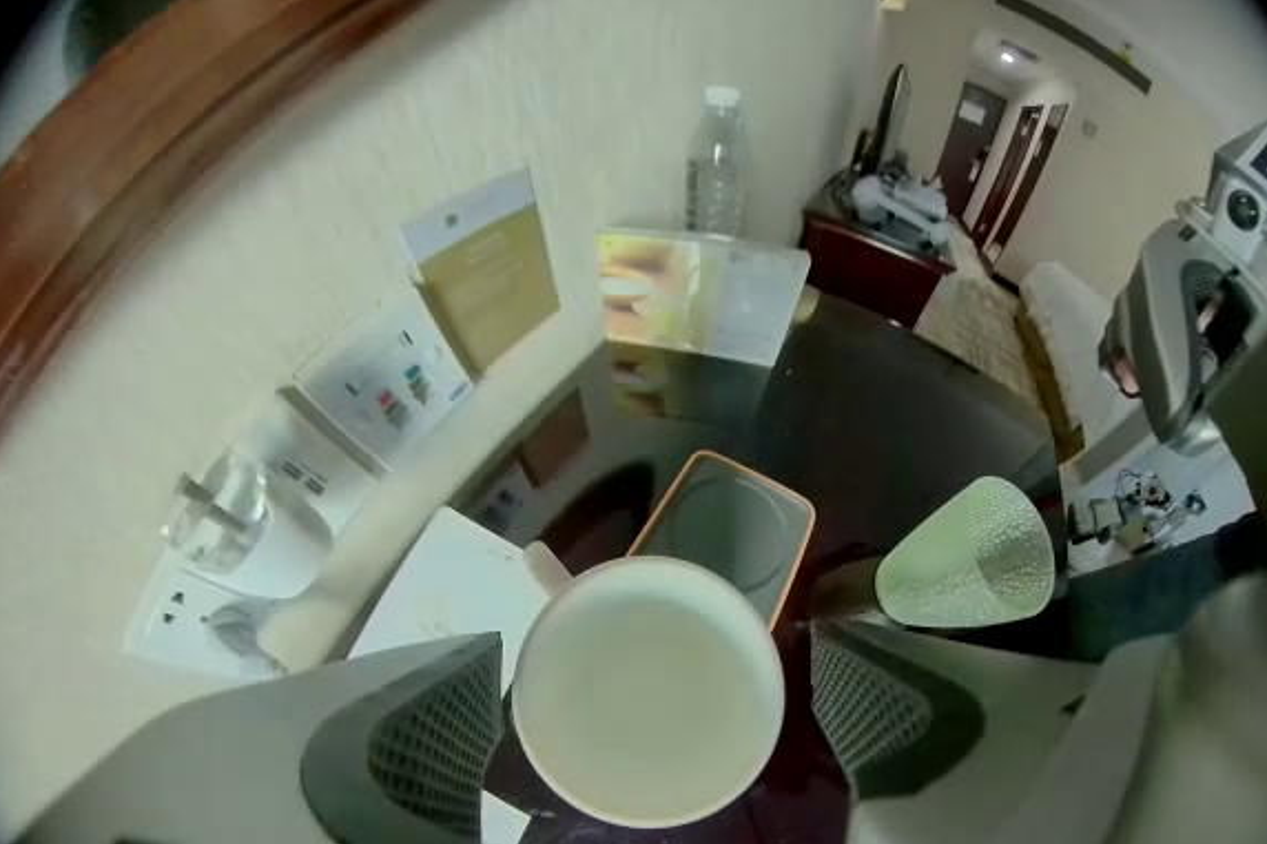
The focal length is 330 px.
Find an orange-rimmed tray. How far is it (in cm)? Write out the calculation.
Position in the image: (734, 515)
Edge pixels: (662, 497), (799, 570)
Apparent size = sqrt((799 - 662)**2 + (570 - 497)**2) = 155 px
Physical size ~ 10.0 cm
Depth = focal length * physical size / apparent size = 330 * 10.0 / 155 = 21.3 cm
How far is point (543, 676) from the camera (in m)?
0.10
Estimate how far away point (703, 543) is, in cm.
20.6
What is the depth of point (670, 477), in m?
0.25
